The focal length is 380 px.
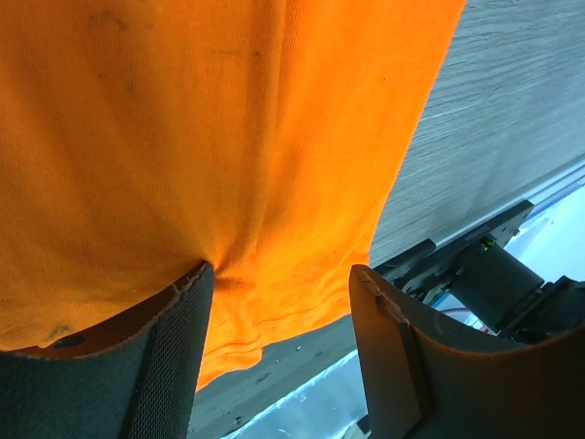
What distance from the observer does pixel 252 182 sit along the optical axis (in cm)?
13.0

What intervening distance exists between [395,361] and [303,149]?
78 mm

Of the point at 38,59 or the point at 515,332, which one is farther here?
the point at 515,332

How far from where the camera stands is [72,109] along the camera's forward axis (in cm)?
8.3

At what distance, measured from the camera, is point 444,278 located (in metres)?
0.341

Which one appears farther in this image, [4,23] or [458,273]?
[458,273]

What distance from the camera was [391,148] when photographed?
165 mm

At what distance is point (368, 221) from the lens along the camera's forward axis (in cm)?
19.0

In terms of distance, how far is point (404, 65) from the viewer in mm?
137

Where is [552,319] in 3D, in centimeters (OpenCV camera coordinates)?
(19.5, 7.5, 28.3)

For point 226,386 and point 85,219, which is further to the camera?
point 226,386

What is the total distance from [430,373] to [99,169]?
0.293 feet

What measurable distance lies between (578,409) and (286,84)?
3.97 inches

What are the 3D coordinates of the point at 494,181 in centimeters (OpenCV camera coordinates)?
(15.6, -3.0, 29.3)

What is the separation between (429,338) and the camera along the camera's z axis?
0.239 ft

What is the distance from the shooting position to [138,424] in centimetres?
7.5

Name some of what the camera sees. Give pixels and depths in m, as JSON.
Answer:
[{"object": "orange cloth", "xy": [203, 131], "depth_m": 0.107}]

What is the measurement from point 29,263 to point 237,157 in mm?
65
